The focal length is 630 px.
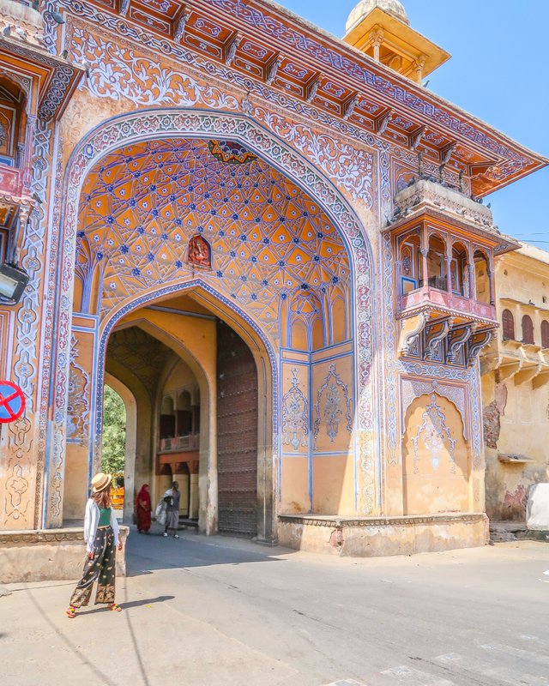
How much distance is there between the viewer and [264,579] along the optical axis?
741 cm

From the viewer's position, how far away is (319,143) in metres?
10.8

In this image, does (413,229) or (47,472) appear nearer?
(47,472)

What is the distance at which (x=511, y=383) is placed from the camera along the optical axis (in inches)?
582

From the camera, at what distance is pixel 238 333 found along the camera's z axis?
12.1 meters

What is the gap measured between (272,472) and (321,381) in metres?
1.90

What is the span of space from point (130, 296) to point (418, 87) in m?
6.14

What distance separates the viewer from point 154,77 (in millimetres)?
9000

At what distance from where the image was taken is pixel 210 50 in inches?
377

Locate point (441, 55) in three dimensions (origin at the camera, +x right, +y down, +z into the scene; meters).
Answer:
(3.88, -6.68, 14.62)

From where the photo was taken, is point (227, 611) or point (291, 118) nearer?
point (227, 611)

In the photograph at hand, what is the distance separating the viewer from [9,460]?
677 cm

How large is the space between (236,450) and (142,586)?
5.86m

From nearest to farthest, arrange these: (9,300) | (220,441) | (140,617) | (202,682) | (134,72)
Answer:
(202,682), (140,617), (9,300), (134,72), (220,441)

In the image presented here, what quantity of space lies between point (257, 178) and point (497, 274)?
22.7 feet

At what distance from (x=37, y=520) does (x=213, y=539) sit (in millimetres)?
5724

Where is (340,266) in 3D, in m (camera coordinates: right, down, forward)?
(1.21, -1.40, 11.45)

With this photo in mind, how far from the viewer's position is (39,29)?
7.18m

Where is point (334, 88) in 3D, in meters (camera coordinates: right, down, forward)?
(1.03, -4.32, 10.70)

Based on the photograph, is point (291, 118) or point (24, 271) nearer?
point (24, 271)

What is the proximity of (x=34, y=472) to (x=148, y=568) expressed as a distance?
6.93ft

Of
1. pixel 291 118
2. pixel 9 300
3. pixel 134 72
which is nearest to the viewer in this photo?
pixel 9 300

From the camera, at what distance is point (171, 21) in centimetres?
915
